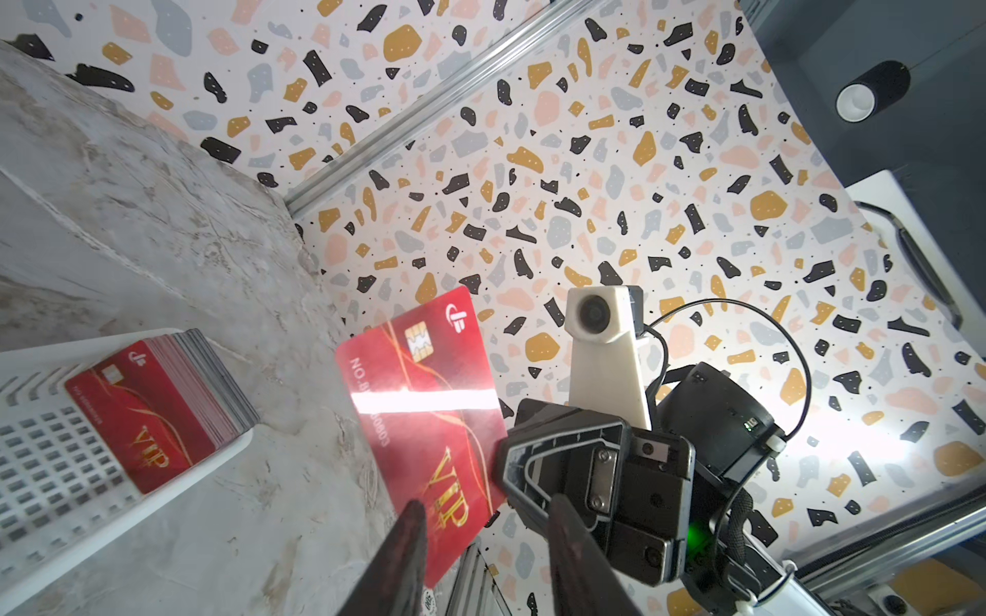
Is the 0.03 m opening of the gripper too small for the red card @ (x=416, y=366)? Reply YES or NO. Answer: YES
To get to the white logo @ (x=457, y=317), which way along the depth axis does the white slotted plastic basket @ (x=83, y=478) move, closer to the camera or farther from it? Answer: closer
From where the camera sits, is the white slotted plastic basket @ (x=83, y=478) farther or closer than the red card? Answer: farther
Toward which side of the frame must the white slotted plastic basket @ (x=83, y=478) be moved to get to the red card? Say left or right. Answer: right
In image coordinates, is the white slotted plastic basket @ (x=83, y=478) located right or left of the white logo? Answer: left
In the picture, does the path from the white slotted plastic basket @ (x=83, y=478) to the red card go down or up? Answer: up
